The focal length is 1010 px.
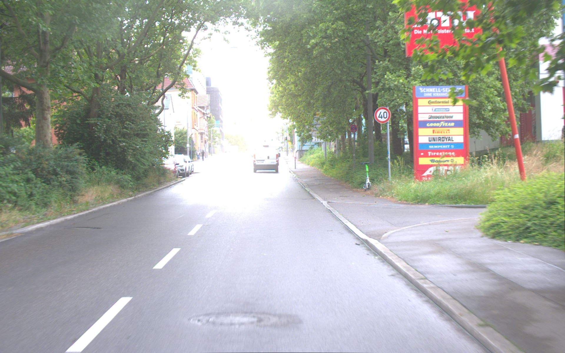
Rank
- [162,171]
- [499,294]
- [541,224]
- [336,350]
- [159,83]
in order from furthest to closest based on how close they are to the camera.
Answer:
[159,83] → [162,171] → [541,224] → [499,294] → [336,350]

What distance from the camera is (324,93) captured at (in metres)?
49.9

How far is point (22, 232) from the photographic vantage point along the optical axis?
19.4m

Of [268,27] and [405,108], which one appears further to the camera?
[268,27]

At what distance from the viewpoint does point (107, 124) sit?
128ft

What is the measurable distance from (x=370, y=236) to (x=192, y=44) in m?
37.4

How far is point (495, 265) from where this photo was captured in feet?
42.9

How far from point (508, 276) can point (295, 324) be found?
3.62 meters

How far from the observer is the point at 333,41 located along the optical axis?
137 feet

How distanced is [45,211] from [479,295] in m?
15.4

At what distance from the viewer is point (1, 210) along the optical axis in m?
22.4

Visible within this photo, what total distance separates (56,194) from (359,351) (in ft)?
61.8

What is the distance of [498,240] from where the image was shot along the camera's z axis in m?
16.4

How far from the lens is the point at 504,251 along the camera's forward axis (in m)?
14.7

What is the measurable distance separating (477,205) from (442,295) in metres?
18.1

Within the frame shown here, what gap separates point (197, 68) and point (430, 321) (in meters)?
52.0

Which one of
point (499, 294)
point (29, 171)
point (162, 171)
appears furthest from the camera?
point (162, 171)

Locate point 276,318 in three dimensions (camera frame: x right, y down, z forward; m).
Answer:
(-0.04, 1.38, 9.59)

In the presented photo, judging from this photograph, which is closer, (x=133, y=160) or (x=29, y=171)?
(x=29, y=171)

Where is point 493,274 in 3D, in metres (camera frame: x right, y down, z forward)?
(2.59, 1.22, 12.25)

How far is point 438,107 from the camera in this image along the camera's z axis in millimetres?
36115

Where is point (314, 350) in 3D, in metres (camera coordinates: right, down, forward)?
(0.27, 1.42, 8.10)

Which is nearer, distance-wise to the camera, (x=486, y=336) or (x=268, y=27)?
(x=486, y=336)
